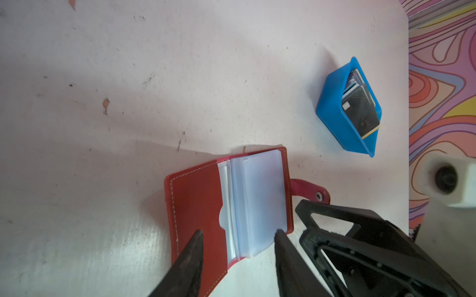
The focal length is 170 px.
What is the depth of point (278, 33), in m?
0.21
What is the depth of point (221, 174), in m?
0.16
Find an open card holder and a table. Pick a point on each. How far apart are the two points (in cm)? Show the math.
Open card holder: pixel (196, 195), depth ≈ 13.7 cm
Table: pixel (129, 77), depth ≈ 12.3 cm
Offset across the image ≈ 9.8 cm
Depth offset = 13.7 - 12.3 = 1.4 cm
Distance = sqrt(offset across the image^2 + depth offset^2) = sqrt(9.8^2 + 1.4^2) = 9.9 cm
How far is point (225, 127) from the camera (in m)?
0.17
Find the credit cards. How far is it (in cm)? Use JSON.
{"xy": [361, 110], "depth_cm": 24.7}
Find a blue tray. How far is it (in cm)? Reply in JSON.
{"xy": [332, 108], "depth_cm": 22.8}
